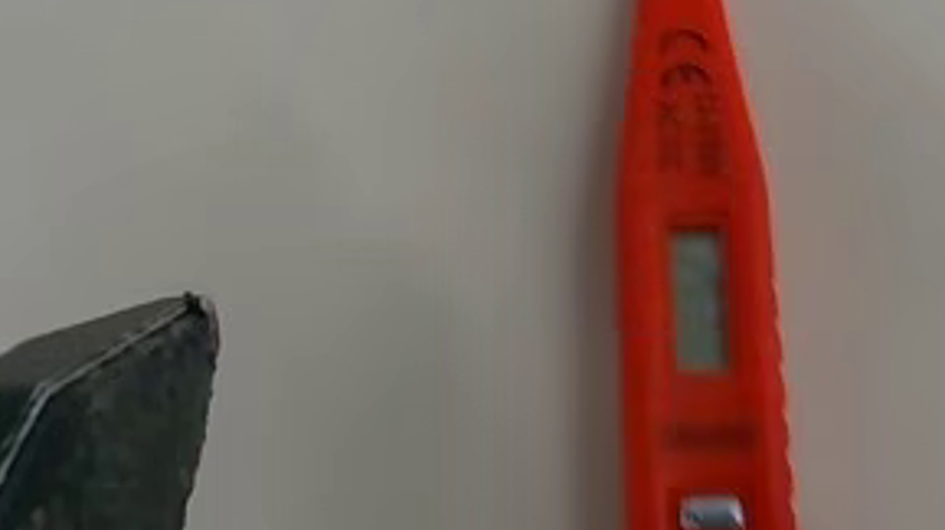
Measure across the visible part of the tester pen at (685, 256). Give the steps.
Real size ≈ 1.6 cm
Opposite edges: (618, 260), (768, 253)
Size in pixels = √((768 - 618)² + (260 - 253)²) = 150 px
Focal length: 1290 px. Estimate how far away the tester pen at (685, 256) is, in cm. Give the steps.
Distance = focal length · real size / size in pixels = 1290 · 1.6 / 150 = 13.8 cm
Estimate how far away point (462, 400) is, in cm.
13.8
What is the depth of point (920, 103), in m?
0.153
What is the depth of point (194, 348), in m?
0.092
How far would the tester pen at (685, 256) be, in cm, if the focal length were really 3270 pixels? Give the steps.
Distance = focal length · real size / size in pixels = 3270 · 1.6 / 150 = 34.9 cm
